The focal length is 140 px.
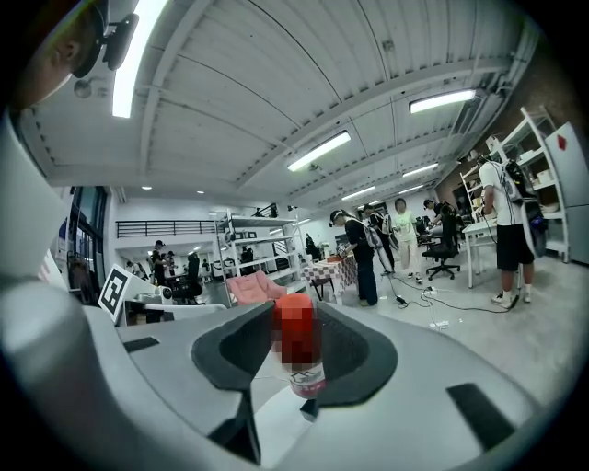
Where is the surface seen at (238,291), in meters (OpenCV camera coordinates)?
(-0.820, 0.835, 1.814)

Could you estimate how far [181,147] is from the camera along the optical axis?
1630 millimetres

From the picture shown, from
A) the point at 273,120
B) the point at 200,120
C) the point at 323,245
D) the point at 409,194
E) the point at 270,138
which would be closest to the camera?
the point at 200,120

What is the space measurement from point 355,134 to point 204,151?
2812 millimetres

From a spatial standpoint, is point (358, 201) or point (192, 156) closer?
point (192, 156)

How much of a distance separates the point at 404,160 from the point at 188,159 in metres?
5.533

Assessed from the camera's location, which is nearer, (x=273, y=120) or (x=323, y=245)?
(x=273, y=120)

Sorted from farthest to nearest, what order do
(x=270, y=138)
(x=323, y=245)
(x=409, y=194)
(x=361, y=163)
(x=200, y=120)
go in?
(x=409, y=194)
(x=361, y=163)
(x=323, y=245)
(x=270, y=138)
(x=200, y=120)

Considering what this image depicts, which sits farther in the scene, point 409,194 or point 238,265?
point 409,194

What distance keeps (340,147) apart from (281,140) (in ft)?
4.424

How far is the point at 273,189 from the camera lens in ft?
13.525

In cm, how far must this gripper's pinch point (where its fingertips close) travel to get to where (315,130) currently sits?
239.0

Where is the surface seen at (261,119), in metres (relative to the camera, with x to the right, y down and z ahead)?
(-0.498, -1.647, 1.648)

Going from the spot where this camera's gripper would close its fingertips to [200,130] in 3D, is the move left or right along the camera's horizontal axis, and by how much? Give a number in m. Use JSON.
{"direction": "left", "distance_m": 1.371}

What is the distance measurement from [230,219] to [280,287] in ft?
4.622

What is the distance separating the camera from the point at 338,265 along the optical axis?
1.847 meters

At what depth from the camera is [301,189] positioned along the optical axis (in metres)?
4.452

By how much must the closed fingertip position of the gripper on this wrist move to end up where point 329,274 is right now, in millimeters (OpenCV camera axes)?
(457, 523, 1730)

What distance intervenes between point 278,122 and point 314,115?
0.563 metres

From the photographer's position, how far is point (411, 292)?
169.9 centimetres

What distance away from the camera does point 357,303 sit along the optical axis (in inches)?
80.44

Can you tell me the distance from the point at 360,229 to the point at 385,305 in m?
1.189

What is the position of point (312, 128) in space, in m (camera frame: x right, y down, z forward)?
(0.251, -1.624, 1.851)

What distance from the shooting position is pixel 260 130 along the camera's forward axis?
72.81 inches

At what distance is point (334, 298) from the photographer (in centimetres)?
250.4

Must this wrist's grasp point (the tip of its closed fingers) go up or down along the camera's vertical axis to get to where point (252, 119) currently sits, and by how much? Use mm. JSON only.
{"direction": "up", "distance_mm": 1675}

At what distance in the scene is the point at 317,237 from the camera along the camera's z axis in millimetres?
5400
